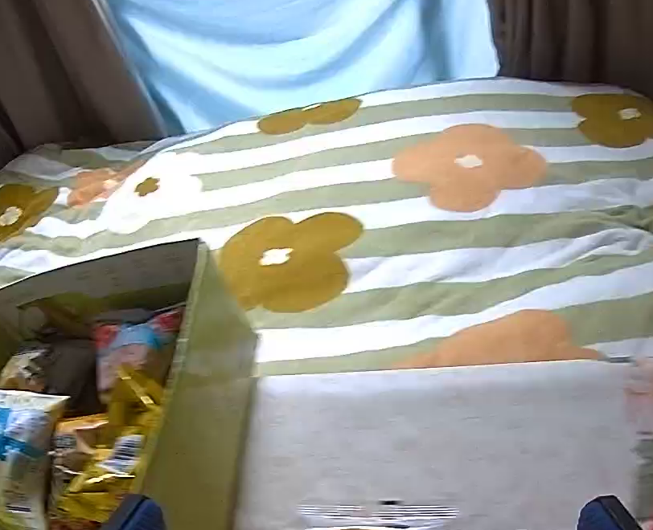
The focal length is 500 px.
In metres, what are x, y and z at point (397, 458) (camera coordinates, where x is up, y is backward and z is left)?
(-0.124, -0.297, -0.045)

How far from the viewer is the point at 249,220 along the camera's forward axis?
32.89 inches

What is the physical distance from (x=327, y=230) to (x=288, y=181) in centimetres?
18.4

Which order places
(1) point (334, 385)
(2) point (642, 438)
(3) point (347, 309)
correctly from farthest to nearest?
(3) point (347, 309)
(1) point (334, 385)
(2) point (642, 438)

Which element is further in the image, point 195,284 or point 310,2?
point 310,2

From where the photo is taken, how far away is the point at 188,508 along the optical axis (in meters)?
0.245

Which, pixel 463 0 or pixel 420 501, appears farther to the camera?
pixel 463 0

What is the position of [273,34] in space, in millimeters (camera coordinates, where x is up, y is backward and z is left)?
(633, -1235, 151)

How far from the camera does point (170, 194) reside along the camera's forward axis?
3.214 feet

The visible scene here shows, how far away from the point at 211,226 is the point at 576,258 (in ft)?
1.946

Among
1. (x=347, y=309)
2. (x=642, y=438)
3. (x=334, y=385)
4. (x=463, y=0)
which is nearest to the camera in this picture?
(x=642, y=438)

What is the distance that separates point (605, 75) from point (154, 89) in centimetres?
122.2

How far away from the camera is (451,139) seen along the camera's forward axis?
86.5 cm

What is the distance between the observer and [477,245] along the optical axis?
2.180 feet

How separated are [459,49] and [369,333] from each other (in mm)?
968

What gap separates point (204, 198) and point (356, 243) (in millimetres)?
364

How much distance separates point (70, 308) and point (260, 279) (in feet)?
1.115

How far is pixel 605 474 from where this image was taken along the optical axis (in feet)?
0.815

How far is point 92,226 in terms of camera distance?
998 millimetres

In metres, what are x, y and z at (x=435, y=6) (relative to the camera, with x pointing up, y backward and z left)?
(0.693, -1.148, -0.263)

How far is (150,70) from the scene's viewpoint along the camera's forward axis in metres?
1.317

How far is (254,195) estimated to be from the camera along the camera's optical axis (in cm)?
89.5

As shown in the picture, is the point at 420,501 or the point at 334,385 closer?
the point at 420,501
